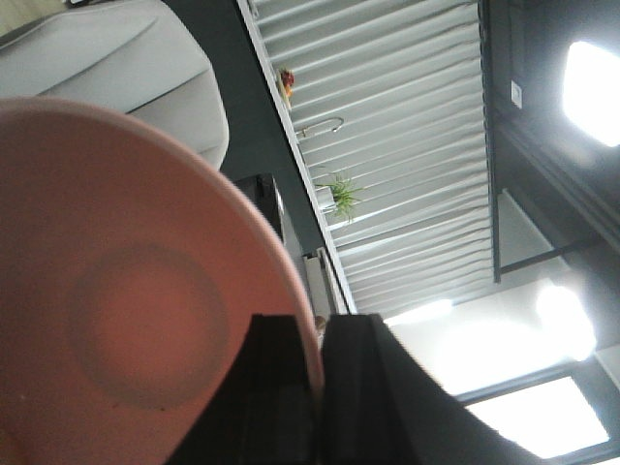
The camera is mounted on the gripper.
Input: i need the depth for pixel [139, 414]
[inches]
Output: 7 in
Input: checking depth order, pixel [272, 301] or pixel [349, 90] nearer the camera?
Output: pixel [272, 301]
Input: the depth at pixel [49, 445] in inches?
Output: 6 in
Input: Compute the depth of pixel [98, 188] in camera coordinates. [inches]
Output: 6 in
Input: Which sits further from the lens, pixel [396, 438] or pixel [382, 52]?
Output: pixel [382, 52]
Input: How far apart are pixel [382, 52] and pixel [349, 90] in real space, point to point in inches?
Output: 14 in
